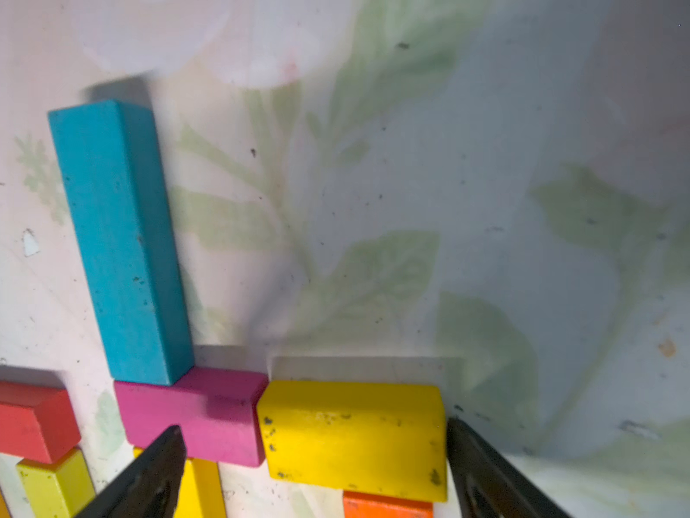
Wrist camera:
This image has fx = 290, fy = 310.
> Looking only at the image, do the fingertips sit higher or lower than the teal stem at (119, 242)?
Lower
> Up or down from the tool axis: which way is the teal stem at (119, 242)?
Up
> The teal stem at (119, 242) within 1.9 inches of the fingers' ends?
Nope
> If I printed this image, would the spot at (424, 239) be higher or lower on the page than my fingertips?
Higher
